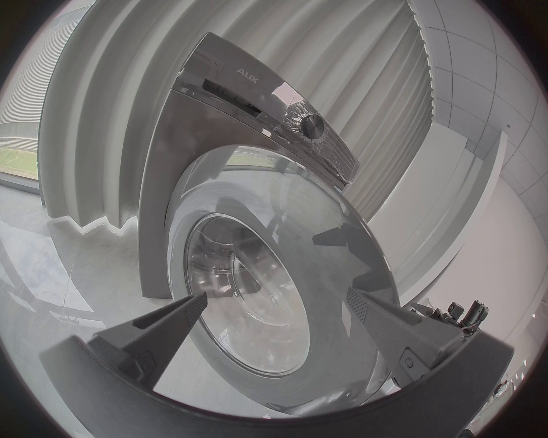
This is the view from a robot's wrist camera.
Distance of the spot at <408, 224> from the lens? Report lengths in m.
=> 1.837 m
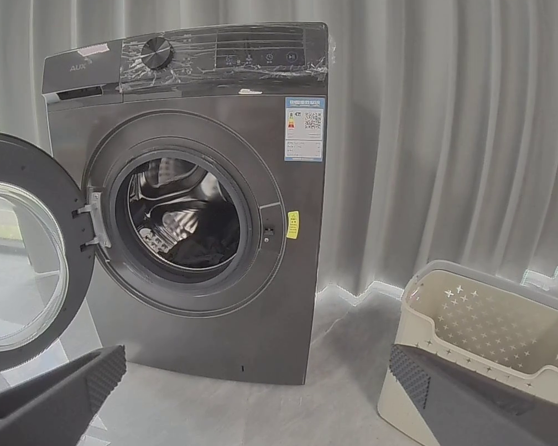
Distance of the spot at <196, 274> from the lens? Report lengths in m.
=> 0.662 m
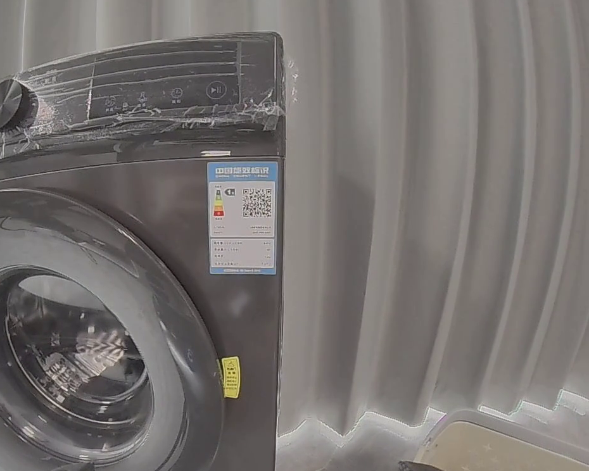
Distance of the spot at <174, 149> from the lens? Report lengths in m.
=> 0.301 m
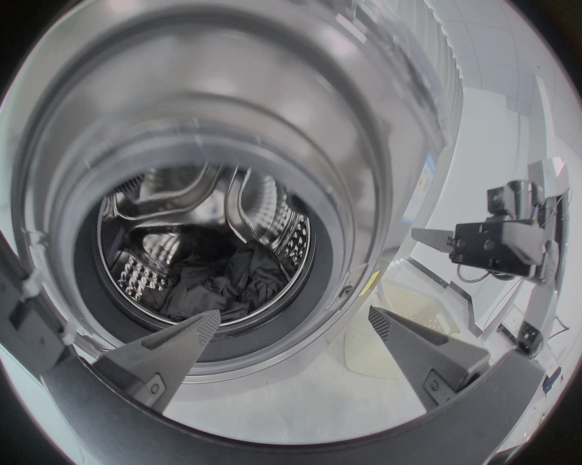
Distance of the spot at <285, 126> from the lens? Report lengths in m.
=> 0.090 m
